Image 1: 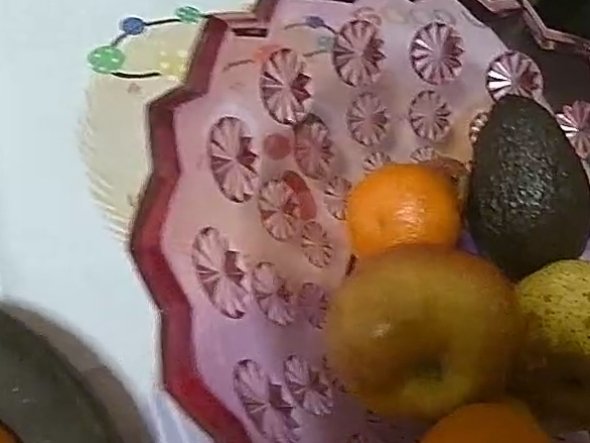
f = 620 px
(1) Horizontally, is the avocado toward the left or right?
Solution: Right.
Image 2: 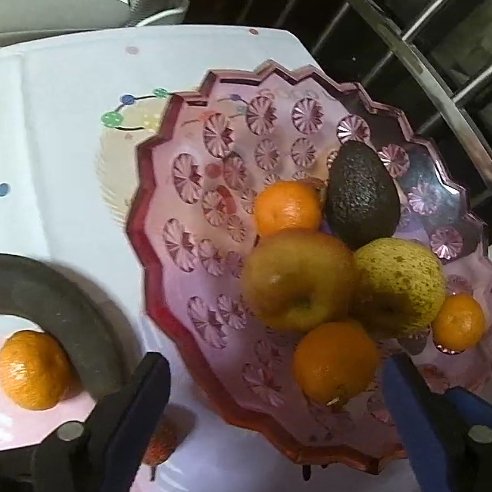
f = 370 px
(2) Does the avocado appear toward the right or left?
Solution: Right.
